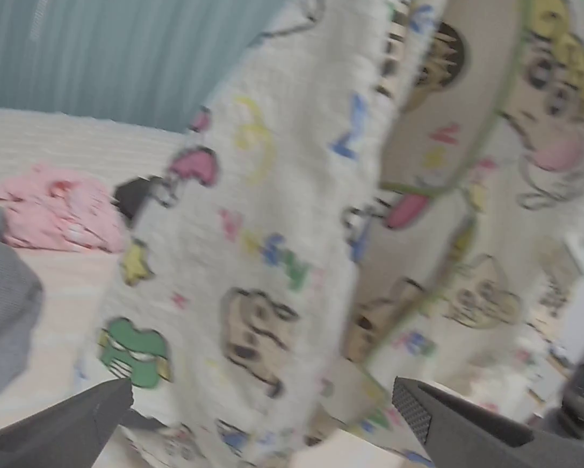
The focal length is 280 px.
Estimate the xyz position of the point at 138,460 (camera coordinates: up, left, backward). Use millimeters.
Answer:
(-220, 143, -194)

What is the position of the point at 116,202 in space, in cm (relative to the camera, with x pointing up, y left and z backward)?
(6.8, 36.2, -50.5)

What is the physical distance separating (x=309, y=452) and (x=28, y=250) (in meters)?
0.499

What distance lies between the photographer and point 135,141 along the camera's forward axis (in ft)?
2.997

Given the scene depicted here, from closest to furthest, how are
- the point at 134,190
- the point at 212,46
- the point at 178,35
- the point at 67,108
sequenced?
the point at 134,190
the point at 67,108
the point at 178,35
the point at 212,46

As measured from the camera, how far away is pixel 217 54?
148.4 cm

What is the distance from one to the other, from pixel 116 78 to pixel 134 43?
0.202 meters

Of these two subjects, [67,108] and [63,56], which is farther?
[67,108]

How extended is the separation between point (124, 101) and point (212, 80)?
0.571 meters

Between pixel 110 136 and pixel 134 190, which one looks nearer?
pixel 134 190

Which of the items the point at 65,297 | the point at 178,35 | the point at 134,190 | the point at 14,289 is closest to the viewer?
the point at 14,289

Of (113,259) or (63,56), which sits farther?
(63,56)

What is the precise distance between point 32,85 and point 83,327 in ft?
4.361

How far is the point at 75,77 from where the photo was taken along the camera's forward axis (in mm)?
988

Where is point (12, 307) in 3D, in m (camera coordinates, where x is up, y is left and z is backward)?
(-0.078, 0.300, -0.204)

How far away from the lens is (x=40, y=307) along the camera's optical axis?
0.253 m

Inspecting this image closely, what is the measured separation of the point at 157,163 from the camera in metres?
0.825

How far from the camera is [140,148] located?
0.869 m

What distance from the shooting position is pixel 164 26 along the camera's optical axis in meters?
1.155

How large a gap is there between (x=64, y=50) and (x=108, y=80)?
0.912ft

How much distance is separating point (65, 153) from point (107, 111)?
0.822 m

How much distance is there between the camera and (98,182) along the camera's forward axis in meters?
0.544

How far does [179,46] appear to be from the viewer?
1.289 meters
